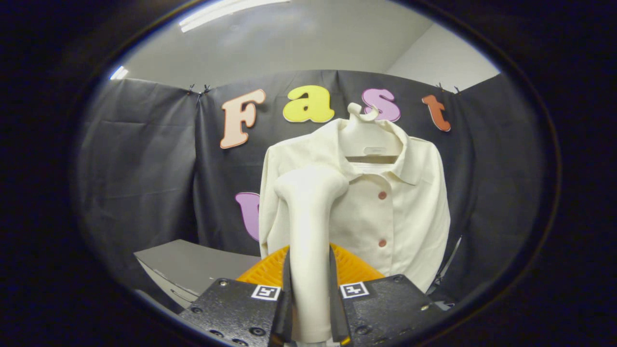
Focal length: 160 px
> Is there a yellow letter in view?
Yes, a yellow letter "a".
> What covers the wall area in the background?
Dark fabric hangs across the background like a curtain.
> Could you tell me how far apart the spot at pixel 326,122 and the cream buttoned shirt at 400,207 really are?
roughly 21.0 inches
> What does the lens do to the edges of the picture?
It is a fisheye view, with a curved black border around the scene.
